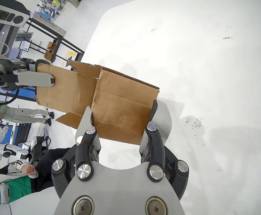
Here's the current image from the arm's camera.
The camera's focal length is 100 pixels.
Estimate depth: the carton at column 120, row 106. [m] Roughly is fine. 0.11 m.
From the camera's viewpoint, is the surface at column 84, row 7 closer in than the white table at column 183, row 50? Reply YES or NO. NO.
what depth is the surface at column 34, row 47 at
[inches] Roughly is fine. 113 in.
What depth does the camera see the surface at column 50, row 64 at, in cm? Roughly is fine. 16 cm.
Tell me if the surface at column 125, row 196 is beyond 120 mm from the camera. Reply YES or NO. NO.
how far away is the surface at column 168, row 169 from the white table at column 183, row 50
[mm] 236 mm.
